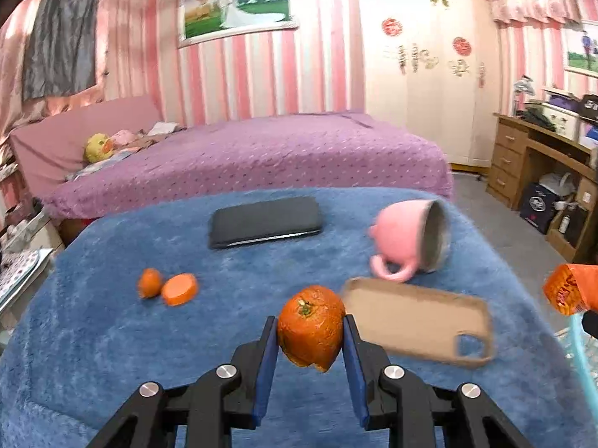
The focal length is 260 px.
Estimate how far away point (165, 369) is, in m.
0.184
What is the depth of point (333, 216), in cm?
36.7
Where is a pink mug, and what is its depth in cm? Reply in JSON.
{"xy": [410, 233], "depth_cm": 24.1}
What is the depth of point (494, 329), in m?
0.195
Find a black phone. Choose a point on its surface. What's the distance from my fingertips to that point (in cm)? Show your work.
Where the fingertips would meet: at (308, 327), depth ≈ 13.1 cm
Black phone: at (287, 217), depth ≈ 34.8 cm
Forward = object depth - fingertip depth = 34.8 - 13.1 = 21.7 cm
Right of the fingertips ≈ -2.9 cm
Down from the fingertips ≈ -9.3 cm
Total distance = sqrt(forward^2 + right^2 + down^2) = sqrt(21.7^2 + (-2.9)^2 + (-9.3)^2) = 23.8 cm
